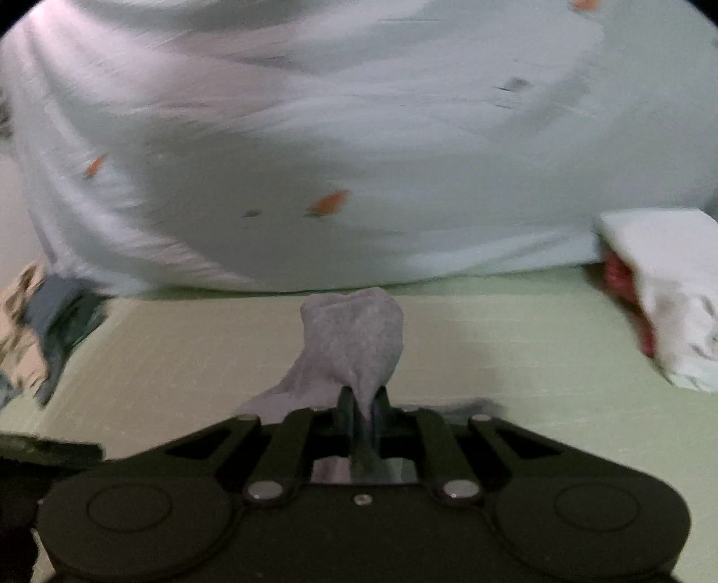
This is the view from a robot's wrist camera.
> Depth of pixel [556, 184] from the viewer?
395 mm
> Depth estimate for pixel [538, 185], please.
397 mm
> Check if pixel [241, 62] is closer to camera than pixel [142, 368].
yes
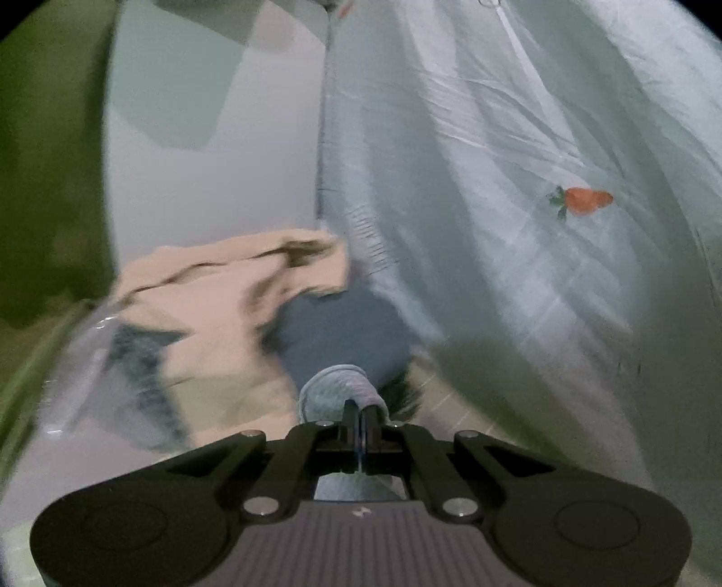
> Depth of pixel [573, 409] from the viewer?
304 mm
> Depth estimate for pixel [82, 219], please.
351 mm
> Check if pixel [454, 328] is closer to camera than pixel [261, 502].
no
